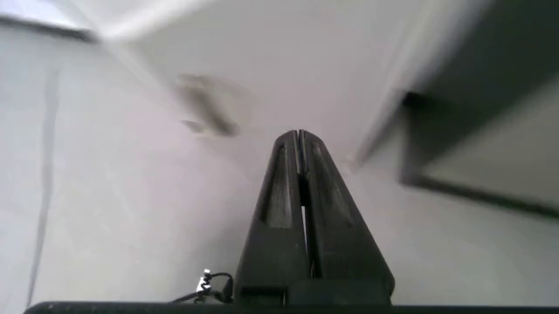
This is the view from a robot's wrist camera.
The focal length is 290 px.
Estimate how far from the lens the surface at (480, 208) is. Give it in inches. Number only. 37.0
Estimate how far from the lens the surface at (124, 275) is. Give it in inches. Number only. 41.0
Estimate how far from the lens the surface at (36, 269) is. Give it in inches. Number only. 43.1
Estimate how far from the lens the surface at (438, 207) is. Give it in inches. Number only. 38.1
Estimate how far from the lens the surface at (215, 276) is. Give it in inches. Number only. 39.1
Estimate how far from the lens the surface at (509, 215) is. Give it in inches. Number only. 36.5
